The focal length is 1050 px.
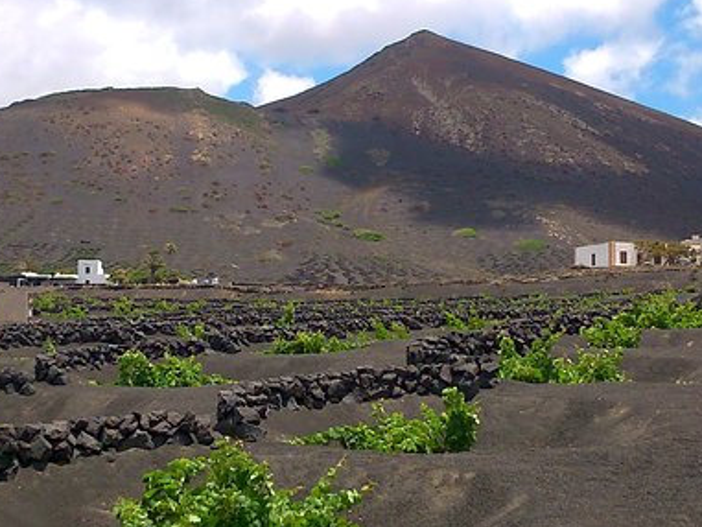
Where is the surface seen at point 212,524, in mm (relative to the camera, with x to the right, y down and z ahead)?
(-941, 1775, 7079)

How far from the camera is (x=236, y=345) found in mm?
25956

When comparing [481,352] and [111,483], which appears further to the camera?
[481,352]

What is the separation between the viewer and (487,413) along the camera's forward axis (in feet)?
45.3

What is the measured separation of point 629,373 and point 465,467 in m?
9.19

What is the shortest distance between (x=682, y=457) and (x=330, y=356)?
12.5m

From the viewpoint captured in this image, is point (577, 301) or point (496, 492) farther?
point (577, 301)

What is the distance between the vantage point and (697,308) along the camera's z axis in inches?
1263

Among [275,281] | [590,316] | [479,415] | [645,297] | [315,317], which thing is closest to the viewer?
[479,415]

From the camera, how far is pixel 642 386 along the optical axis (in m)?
15.7

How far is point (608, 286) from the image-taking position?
62.4m

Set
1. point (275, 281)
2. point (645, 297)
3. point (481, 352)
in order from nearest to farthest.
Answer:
point (481, 352)
point (645, 297)
point (275, 281)

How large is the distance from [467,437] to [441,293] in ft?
164

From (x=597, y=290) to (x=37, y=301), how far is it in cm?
3125

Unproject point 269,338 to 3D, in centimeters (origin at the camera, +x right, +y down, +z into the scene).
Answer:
(-216, 199, 2776)

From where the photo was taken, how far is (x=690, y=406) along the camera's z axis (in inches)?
533

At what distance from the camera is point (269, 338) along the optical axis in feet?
91.1

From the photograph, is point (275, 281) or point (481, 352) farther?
point (275, 281)

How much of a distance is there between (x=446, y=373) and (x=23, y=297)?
27423mm

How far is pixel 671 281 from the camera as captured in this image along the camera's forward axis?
63.9 meters

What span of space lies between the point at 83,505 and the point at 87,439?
125 cm

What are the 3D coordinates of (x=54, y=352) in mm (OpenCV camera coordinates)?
(-6350, 1916, 22110)

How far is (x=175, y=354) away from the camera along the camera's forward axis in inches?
931
